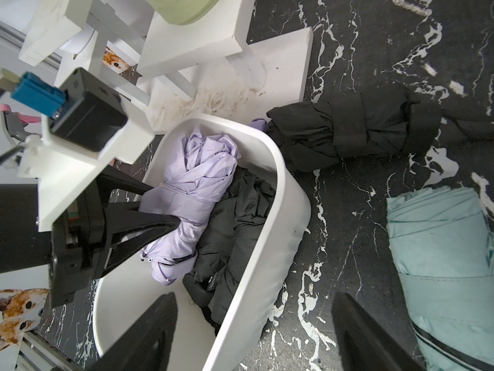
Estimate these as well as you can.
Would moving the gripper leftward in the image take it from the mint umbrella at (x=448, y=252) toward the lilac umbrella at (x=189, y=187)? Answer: Yes.
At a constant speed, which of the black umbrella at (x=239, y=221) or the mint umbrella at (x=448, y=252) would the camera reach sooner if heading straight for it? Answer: The mint umbrella.
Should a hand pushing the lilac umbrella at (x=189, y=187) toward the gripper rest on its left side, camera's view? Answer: Yes.
